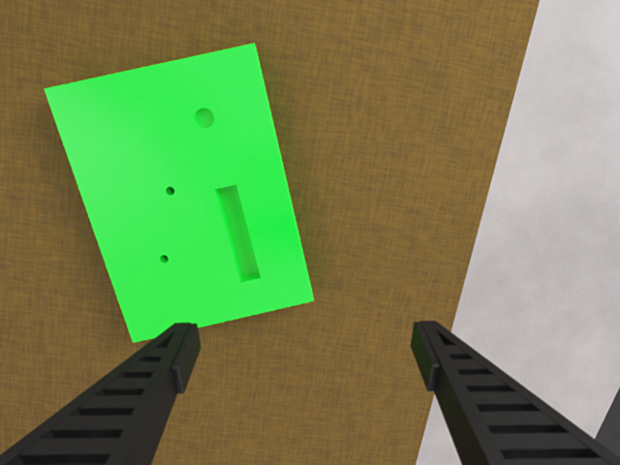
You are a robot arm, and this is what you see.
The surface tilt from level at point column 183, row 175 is 0 deg.
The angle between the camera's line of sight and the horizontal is 78 deg.
